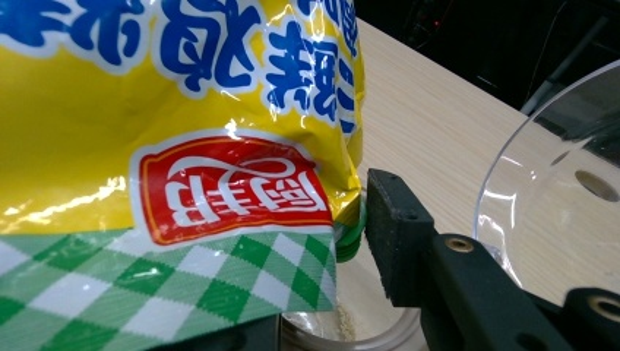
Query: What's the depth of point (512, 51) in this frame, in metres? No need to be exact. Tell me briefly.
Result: The distance between the lens and point (512, 51) is 1.81 m.
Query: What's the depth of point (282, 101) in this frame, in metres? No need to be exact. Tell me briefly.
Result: The distance between the lens and point (282, 101) is 0.08 m.
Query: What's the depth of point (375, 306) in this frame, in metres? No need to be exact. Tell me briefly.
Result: The distance between the lens and point (375, 306) is 0.20 m.
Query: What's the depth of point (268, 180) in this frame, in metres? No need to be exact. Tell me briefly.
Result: The distance between the lens and point (268, 180) is 0.09 m.
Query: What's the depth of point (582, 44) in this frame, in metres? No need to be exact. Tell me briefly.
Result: The distance between the lens and point (582, 44) is 1.34 m.
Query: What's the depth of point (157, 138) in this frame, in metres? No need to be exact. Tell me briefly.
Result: The distance between the lens and point (157, 138) is 0.08 m.
